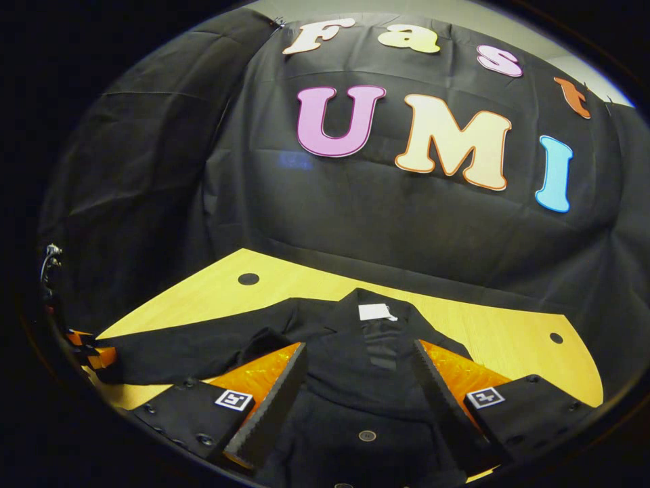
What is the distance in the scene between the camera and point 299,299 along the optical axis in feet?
1.438

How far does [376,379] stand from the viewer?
10.27 inches

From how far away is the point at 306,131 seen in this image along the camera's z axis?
0.674 metres

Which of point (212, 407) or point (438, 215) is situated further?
point (438, 215)

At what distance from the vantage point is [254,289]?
1.592 feet

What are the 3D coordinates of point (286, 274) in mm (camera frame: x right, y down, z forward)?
(-102, 86, 568)

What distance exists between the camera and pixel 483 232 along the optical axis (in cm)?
57.5

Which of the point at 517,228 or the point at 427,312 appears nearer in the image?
the point at 427,312

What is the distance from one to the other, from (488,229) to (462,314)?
33.7 centimetres

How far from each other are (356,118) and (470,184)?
16.64 inches

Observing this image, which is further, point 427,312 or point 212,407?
point 427,312

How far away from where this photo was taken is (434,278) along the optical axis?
0.684 m

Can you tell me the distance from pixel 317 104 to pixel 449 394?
33.21 inches

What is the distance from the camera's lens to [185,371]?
0.230m

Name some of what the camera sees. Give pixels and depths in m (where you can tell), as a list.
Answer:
- wooden table (504, 332): 0.357 m
- black button-up garment (361, 400): 0.222 m
- button (367, 435)

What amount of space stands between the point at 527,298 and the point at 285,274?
2.912 feet

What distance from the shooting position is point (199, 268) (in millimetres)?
864

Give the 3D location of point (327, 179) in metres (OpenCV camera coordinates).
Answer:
(0.003, -0.238, 0.704)
